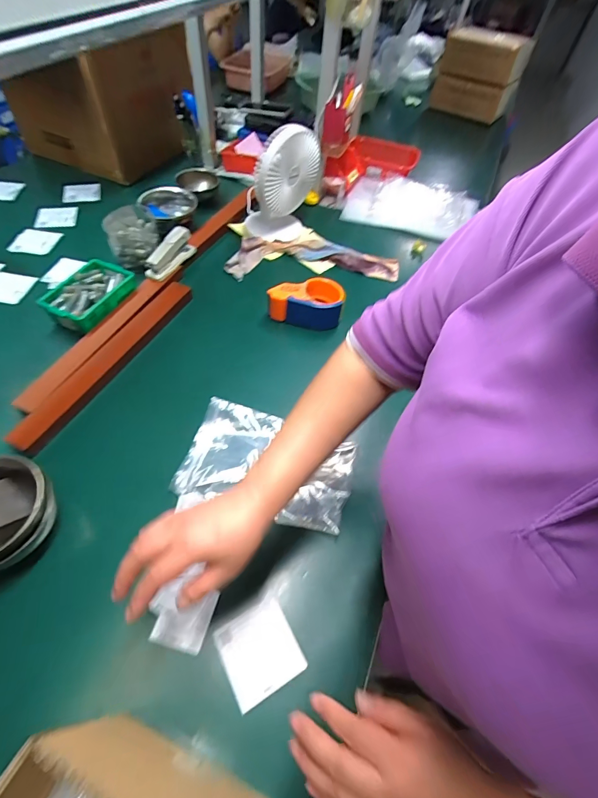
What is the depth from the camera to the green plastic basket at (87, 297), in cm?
69.7
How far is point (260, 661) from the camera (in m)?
0.418
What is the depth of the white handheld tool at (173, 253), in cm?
74.7
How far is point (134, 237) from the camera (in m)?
0.740
